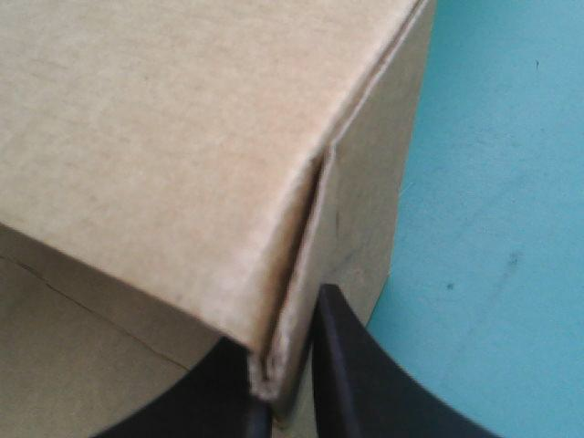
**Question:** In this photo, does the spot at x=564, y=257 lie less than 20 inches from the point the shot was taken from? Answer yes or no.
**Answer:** yes

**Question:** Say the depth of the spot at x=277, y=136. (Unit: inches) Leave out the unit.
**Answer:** 3.5

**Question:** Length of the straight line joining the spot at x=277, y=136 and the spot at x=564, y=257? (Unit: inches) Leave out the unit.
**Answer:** 8.5

